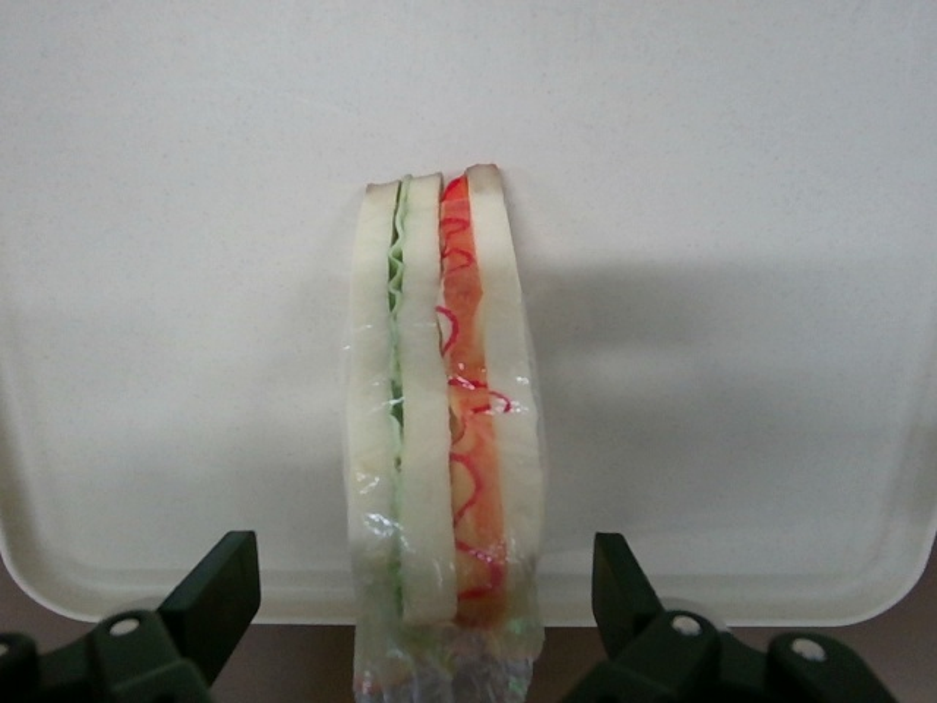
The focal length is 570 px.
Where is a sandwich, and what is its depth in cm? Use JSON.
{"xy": [441, 425], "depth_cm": 13.9}
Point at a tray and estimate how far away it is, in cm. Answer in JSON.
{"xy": [732, 218], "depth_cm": 20.1}
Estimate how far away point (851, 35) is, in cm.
18.4
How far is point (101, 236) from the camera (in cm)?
20.2
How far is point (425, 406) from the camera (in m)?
0.141
